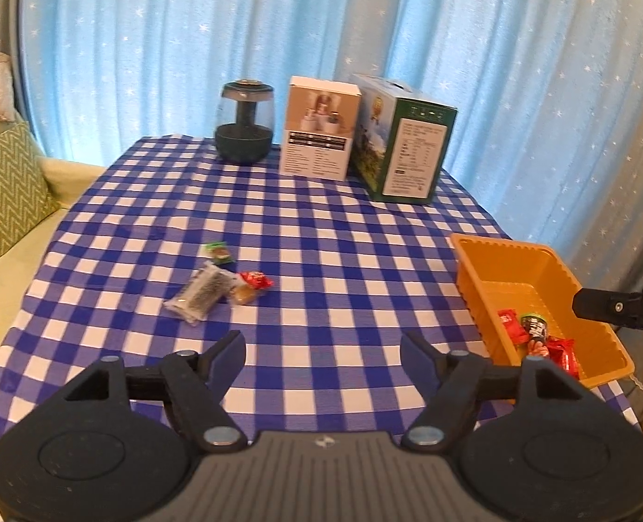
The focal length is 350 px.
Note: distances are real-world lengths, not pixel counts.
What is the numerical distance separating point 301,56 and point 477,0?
507mm

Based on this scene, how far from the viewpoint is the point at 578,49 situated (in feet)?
2.046

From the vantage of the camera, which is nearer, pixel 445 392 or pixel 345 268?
pixel 445 392

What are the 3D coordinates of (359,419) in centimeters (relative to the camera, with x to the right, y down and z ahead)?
(3.6, 15.1, 30.6)

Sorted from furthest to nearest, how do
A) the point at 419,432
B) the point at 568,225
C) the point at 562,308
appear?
the point at 568,225, the point at 562,308, the point at 419,432

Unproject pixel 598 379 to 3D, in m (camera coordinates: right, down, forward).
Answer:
(0.317, 0.139, 0.286)

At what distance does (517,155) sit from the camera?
87.6 centimetres

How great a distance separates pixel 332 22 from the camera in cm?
78.6

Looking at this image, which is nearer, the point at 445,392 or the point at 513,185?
the point at 445,392

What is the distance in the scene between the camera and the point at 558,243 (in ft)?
3.468

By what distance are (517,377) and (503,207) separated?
1.057 meters

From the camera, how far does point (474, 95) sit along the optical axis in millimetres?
777

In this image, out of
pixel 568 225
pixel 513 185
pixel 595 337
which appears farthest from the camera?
pixel 568 225

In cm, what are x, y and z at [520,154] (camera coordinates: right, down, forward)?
(59.0, -31.2, 87.1)

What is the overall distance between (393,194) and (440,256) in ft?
0.551

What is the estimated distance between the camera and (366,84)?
0.653 m

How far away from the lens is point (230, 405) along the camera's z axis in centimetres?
29.6

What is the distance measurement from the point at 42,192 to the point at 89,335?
99.9cm

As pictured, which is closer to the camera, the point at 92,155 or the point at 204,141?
the point at 204,141

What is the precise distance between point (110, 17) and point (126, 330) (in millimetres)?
1059

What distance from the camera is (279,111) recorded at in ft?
2.738

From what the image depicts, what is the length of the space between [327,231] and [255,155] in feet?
0.877

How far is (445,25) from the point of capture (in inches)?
26.78
